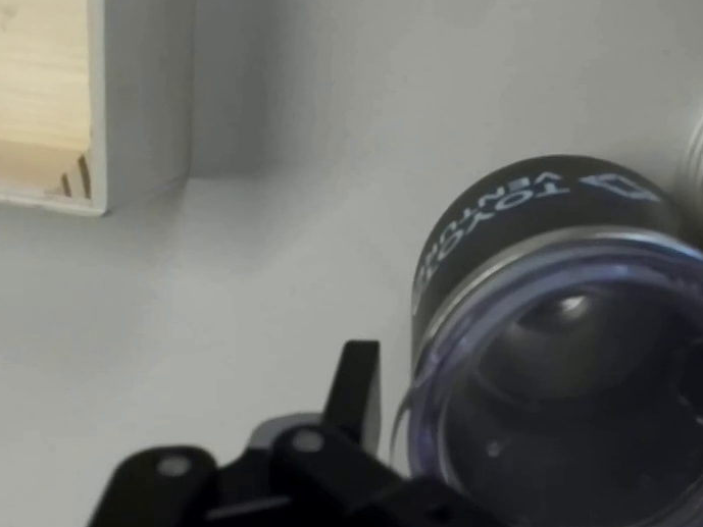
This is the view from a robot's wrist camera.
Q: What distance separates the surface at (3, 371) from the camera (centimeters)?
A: 30.4 cm
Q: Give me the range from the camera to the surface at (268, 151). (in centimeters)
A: 26.2 cm
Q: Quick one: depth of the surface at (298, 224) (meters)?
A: 0.268 m
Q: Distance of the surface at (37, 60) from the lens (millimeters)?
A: 265 mm
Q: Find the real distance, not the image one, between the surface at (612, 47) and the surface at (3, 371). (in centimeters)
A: 25.3 cm
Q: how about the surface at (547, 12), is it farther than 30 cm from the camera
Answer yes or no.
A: no
